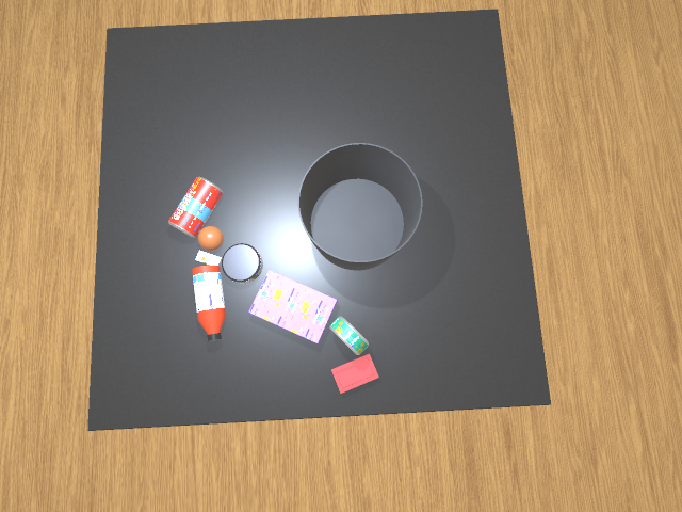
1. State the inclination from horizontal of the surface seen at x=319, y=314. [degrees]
approx. 0 degrees
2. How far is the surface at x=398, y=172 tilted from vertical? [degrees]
approx. 3 degrees
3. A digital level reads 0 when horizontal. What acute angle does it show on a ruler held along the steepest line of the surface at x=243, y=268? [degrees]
approx. 0 degrees
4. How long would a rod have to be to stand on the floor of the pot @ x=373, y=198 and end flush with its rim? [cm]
approx. 16 centimetres
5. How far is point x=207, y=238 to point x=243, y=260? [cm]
approx. 9 centimetres
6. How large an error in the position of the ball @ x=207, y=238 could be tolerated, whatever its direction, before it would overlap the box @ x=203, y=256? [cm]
approx. 1 centimetre
